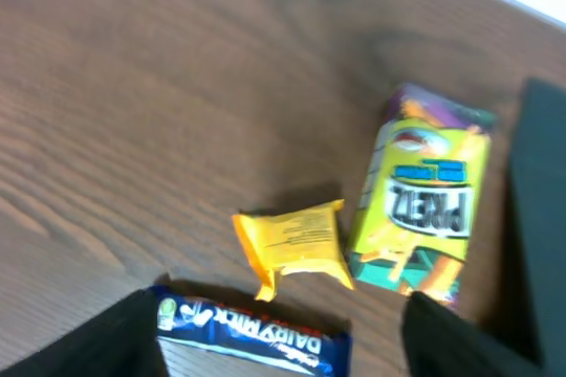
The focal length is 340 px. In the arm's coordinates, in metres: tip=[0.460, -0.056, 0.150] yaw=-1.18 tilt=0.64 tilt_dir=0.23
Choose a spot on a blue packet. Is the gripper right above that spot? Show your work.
Blue packet: at (210, 326)
Where the gripper would land: (251, 271)
Offset right in the image ~ -0.027 m
Offset up in the image ~ -0.033 m
Image right, in the arm's axes = (cos(yaw), sin(yaw)) = (cos(-1.18), sin(-1.18)) = (0.381, -0.925)
Image up, in the arm's axes = (-sin(yaw), cos(yaw)) = (0.925, 0.381)
Move = offset right * image right + offset up * image up = -0.027 * (0.381, -0.925) + (-0.033) * (0.925, 0.381) = (-0.041, 0.012) m
New position = tip + move = (0.460, -0.056) + (-0.041, 0.012) = (0.419, -0.044) m
Distance to move = sqrt((-0.041)**2 + 0.012**2) = 0.043 m
Lined up (within 0.02 m)? 0.043 >= 0.02, so no
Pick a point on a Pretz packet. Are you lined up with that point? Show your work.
Pretz packet: at (419, 197)
Where the gripper would land: (251, 271)
Offset right in the image ~ 0.115 m
Offset up in the image ~ 0.052 m
Image right, in the arm's axes = (cos(yaw), sin(yaw)) = (cos(-1.18), sin(-1.18)) = (0.381, -0.925)
Image up, in the arm's axes = (-sin(yaw), cos(yaw)) = (0.925, 0.381)
Move = offset right * image right + offset up * image up = 0.115 * (0.381, -0.925) + 0.052 * (0.925, 0.381) = (0.092, -0.087) m
New position = tip + move = (0.460, -0.056) + (0.092, -0.087) = (0.552, -0.143) m
Distance to move = sqrt(0.092**2 + (-0.087)**2) = 0.127 m
Lined up (within 0.02 m)? 0.127 >= 0.02, so no
